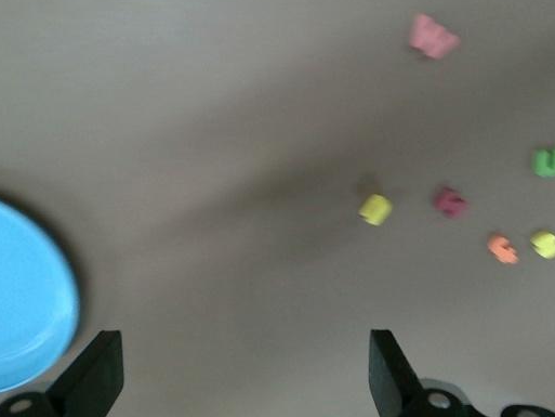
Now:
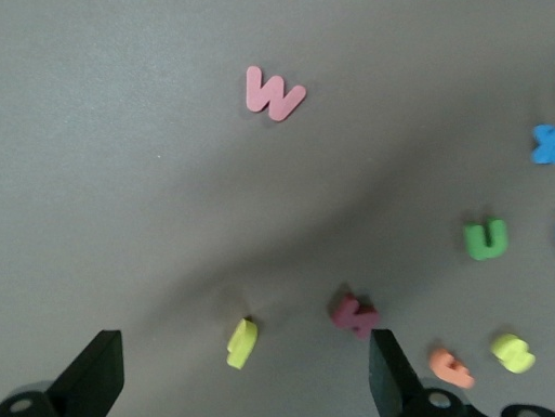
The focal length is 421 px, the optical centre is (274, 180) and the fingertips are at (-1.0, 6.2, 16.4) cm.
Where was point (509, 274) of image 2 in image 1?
out of view
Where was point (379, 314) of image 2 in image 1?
[465, 204]
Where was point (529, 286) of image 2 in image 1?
out of view
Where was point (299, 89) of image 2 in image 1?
[454, 37]
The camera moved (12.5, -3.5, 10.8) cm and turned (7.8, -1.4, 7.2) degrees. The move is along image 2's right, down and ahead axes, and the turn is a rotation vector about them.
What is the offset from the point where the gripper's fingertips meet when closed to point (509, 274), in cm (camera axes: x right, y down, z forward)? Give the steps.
In image 1: out of view, so can't triangulate
Depth by eye ≈ 28.1 cm
Right of the camera ≈ 15.9 cm
Down from the camera ≈ 6.4 cm
Offset = (right, down, depth) - fingertips = (15.9, 6.4, 28.1) - (-1.0, 6.2, 16.4) = (16.9, 0.2, 11.7) cm
Between the fingers? no
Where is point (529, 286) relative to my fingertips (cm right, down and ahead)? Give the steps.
In image 1: out of view, so can't triangulate
Depth by eye ≈ 28.5 cm
Right of the camera ≈ 17.5 cm
Down from the camera ≈ 7.3 cm
Offset = (right, down, depth) - fingertips = (17.5, 7.3, 28.5) - (-1.0, 6.2, 16.4) = (18.5, 1.1, 12.1) cm
Between the fingers? no
